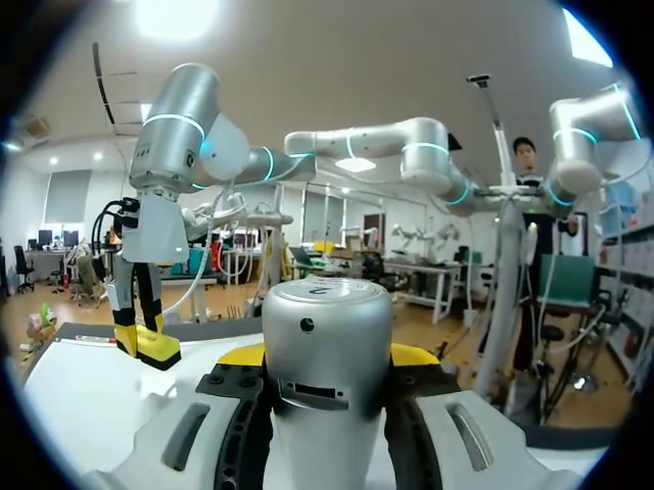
Could you estimate how far the probe @ (327, 348) is from the camera, in centimeters? Round it. Digits only. Answer: 6
So how far away from us is point (445, 291) in this picture, in centimeters? Round it. Digits only. Answer: 300
is the camera less than 140 centimetres away from point (228, 303) Answer: no
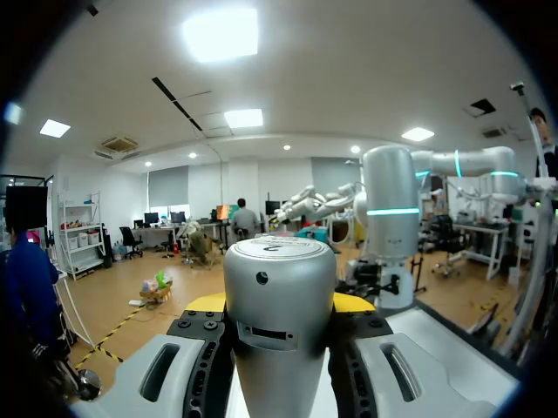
Could you estimate how far point (142, 255) is from the camera, in centimeters? Round it. Digits only. Answer: 386
So how far away from us is the probe @ (279, 271) in this picture, in centimeters? Round it. Digits only. Answer: 7
is the camera less than 550 centimetres away from point (215, 266) Answer: yes
